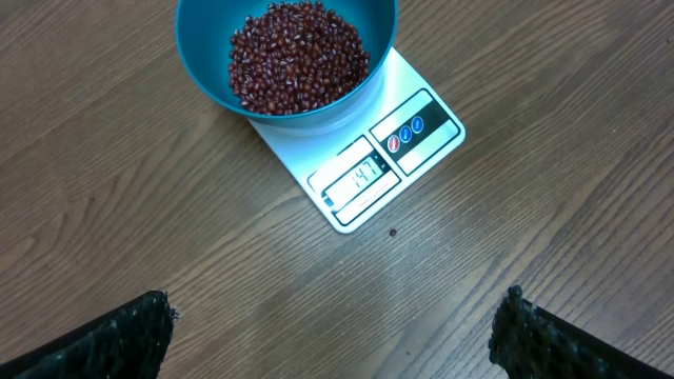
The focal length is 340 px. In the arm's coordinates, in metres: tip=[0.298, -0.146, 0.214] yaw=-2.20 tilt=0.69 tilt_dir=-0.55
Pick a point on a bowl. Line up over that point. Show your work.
Bowl: at (211, 63)
Spot straight below the gripper: (352, 283)
Error right in the picture ≈ -0.118 m
Error up in the picture ≈ 0.179 m
Picture right, in the arm's axes = (cos(yaw), sin(yaw)) = (cos(-2.20), sin(-2.20)) = (-0.589, -0.808)
Picture up, in the arm's axes = (-sin(yaw), cos(yaw)) = (0.808, -0.589)
Move = error right × picture right + error up × picture up = -0.118 × (-0.589, -0.808) + 0.179 × (0.808, -0.589) = (0.214, -0.010) m
Target = tip + move = (0.298, -0.146) + (0.214, -0.010) = (0.512, -0.156) m
Length of the move = √(0.214² + (-0.010)²) = 0.214 m
Already lined up (within 0.02 m)? 0.214 ≥ 0.02, so no
